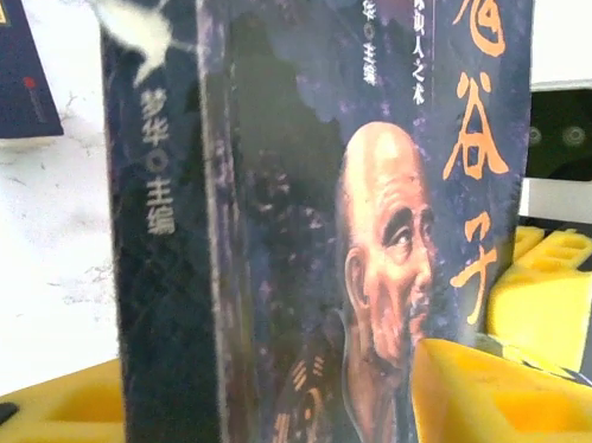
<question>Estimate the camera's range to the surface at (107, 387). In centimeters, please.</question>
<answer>around 7.3 centimeters</answer>
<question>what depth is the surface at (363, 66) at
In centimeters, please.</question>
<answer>around 8.5 centimeters</answer>
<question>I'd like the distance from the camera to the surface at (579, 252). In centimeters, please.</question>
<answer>around 16.6 centimeters</answer>
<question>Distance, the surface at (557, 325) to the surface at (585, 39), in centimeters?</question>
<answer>around 55.4 centimeters</answer>
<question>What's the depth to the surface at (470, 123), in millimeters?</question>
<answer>around 129 millimeters</answer>
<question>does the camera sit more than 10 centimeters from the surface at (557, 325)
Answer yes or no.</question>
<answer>yes</answer>
